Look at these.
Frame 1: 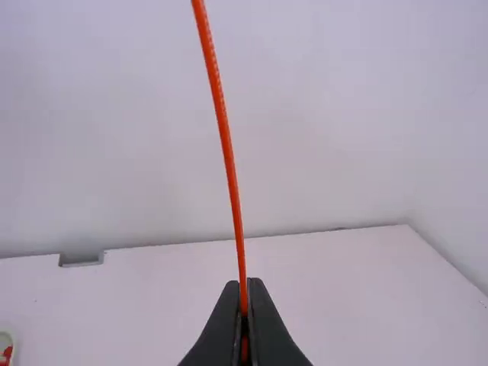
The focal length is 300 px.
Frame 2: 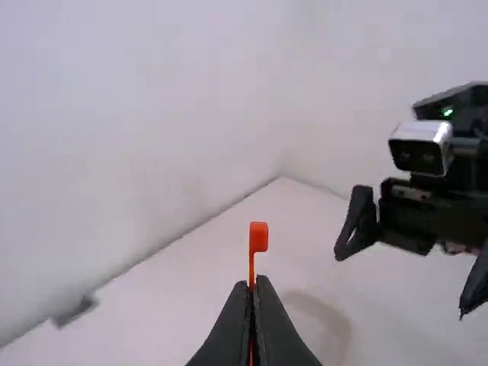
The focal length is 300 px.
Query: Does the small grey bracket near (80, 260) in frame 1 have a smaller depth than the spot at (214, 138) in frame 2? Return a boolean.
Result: True
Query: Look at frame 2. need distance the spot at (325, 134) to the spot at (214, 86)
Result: 0.488 meters.
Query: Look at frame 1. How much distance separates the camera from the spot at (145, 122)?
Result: 0.440 meters.
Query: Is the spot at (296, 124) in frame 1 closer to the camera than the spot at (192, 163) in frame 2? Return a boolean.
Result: True
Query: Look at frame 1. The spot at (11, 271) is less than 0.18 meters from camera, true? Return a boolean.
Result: False
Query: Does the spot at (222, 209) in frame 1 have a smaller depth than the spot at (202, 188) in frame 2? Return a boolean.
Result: True
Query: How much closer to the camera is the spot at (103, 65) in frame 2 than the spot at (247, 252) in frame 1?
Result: 0.179 meters.
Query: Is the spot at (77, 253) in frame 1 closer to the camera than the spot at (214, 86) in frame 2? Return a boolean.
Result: True
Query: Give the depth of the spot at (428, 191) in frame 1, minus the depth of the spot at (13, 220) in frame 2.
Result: 0.404 meters.
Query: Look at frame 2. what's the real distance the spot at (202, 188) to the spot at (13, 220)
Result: 0.388 meters.
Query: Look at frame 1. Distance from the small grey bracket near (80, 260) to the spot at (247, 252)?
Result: 0.297 meters.
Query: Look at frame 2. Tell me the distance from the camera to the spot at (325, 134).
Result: 0.994 meters.
